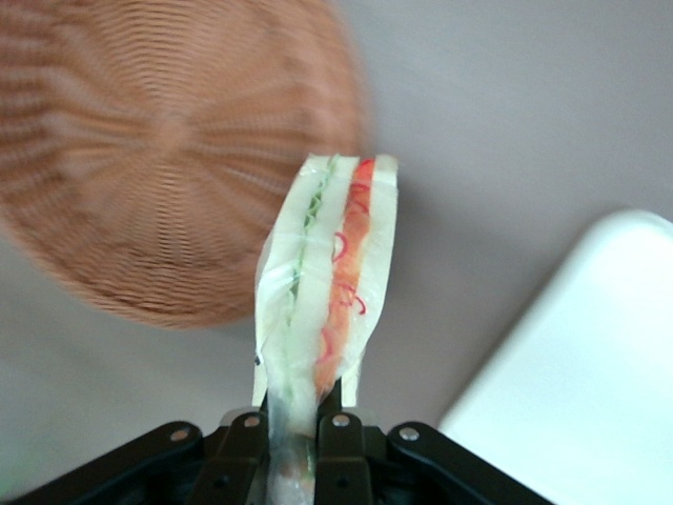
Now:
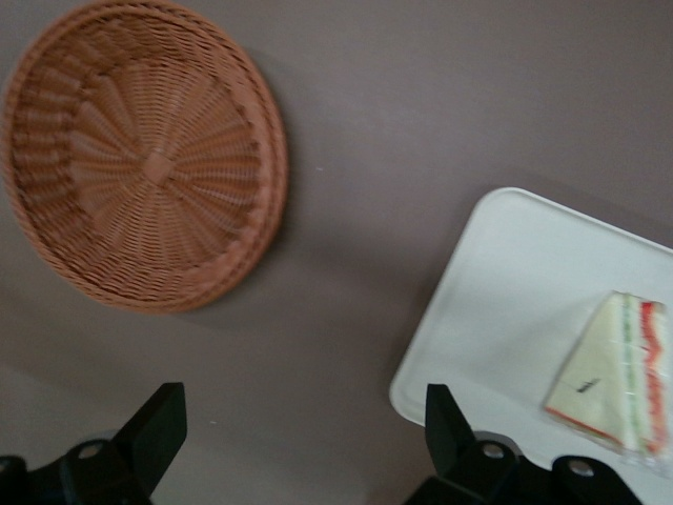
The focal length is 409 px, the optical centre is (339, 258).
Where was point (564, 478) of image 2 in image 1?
on the gripper
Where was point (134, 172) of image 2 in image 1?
[136, 133]
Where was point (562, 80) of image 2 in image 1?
out of view
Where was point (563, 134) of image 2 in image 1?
out of view
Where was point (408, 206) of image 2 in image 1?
[500, 219]
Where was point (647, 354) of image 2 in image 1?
out of view
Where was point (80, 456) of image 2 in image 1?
on the gripper
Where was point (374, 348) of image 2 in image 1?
[426, 380]
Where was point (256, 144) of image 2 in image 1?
[308, 115]
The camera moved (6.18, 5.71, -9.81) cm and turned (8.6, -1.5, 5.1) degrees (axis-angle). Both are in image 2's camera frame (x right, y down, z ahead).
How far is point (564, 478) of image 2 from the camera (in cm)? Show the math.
Same point in image 1: it moves with the camera, so can't triangulate
Estimated depth ~ 9.2 cm
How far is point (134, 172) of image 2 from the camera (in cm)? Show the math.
Same point in image 1: (136, 133)
Lens distortion: small
Corrected for the turn = (136, 133) rotated by (-8.6, 1.5, -5.1) degrees = (148, 216)
Shift in y = 216 - 172 = 44 px
Pixels from centre = 216 - 258 = -42 px
Depth = (focal length * move down - pixels from centre * move ahead) / shift = (409 * 5.71 - (-42) * (-9.81)) / 44 = (2335.39 - 412.02) / 44 = 1923.37 / 44 = 43.7 cm
